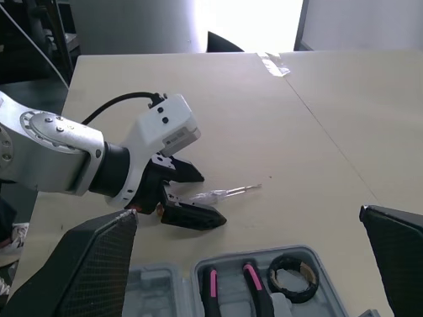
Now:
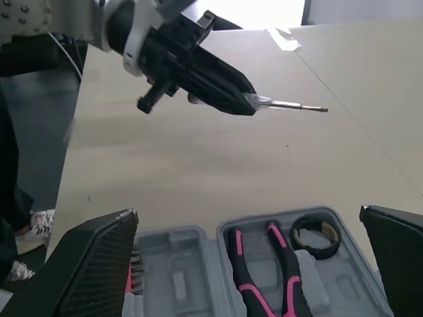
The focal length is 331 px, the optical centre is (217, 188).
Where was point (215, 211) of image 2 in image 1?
[192, 246]
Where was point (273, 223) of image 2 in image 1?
[250, 262]
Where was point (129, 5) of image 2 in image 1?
moved
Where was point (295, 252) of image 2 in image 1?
[271, 295]
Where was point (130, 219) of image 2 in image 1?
on the gripper
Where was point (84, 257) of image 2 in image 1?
on the gripper
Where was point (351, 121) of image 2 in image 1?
[336, 153]
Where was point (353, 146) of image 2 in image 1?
[337, 180]
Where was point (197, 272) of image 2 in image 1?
[167, 314]
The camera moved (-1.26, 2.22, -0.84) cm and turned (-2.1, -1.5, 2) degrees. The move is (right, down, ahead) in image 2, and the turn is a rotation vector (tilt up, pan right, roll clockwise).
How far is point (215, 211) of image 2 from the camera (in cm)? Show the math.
Match in image 1: (192, 246)
Lens distortion: small
With the camera's turn undone = (192, 246) rotated by (2.1, 1.5, -2) degrees = (203, 234)
Disparity in y = 234 - 211 = 23 px
Pixels from centre = 234 - 188 = 46 px
Depth = (focal length · move down - pixels from centre · move ahead) / disparity = (331 · 2.22 - 46 · (-0.84)) / 23 = (734.82 - (-38.64)) / 23 = 773.46 / 23 = 33.6 cm
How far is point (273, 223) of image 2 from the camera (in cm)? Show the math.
Match in image 1: (250, 262)
Lens distortion: small
With the camera's turn undone = (250, 262) rotated by (2.1, 1.5, -2) degrees = (261, 248)
Disparity in y = 248 - 223 = 25 px
Pixels from centre = 248 - 188 = 60 px
Depth = (focal length · move down - pixels from centre · move ahead) / disparity = (331 · 2.22 - 60 · (-0.84)) / 25 = (734.82 - (-50.4)) / 25 = 785.22 / 25 = 31.4 cm
